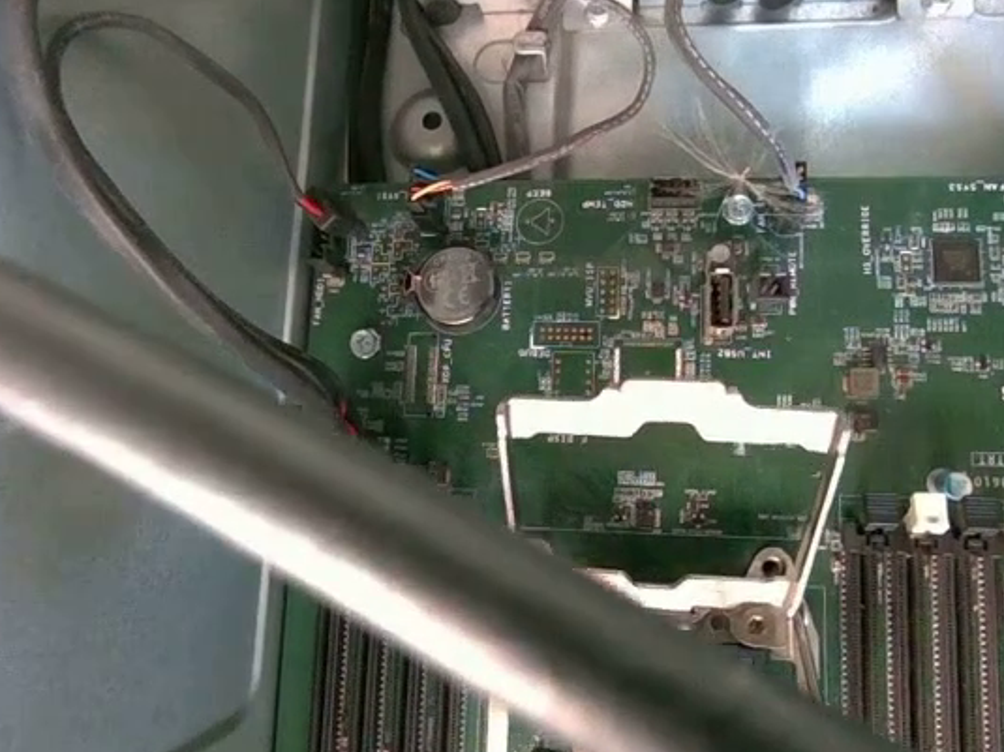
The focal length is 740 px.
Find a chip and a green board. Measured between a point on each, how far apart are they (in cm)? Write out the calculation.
Chip: at (952, 252), depth: about 17.9 cm
Green board: at (894, 300), depth: about 17.9 cm
Difference across the image: about 1.9 cm
Depth difference = 17.9 - 17.9 = 0.0 cm
Straight-line distance = sqrt(difference across the image^2 + depth difference^2) = sqrt(1.9^2 + 0.0^2) = 1.9 cm
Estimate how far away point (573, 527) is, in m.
0.180
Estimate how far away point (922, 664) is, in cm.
16.4
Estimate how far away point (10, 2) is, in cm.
9.9
